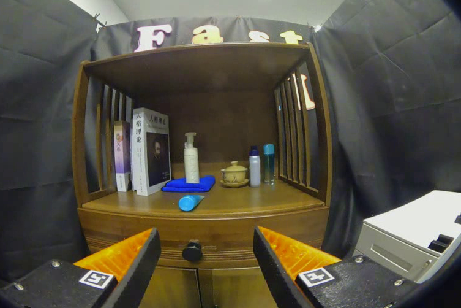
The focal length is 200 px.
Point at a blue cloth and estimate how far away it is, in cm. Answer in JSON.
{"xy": [176, 185], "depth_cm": 56.9}
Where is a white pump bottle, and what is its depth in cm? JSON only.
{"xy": [189, 153], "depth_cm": 61.3}
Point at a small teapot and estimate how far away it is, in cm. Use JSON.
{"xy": [236, 172], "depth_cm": 57.7}
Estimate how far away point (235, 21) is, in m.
1.255
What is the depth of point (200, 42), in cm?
121.9
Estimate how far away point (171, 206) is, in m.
0.418
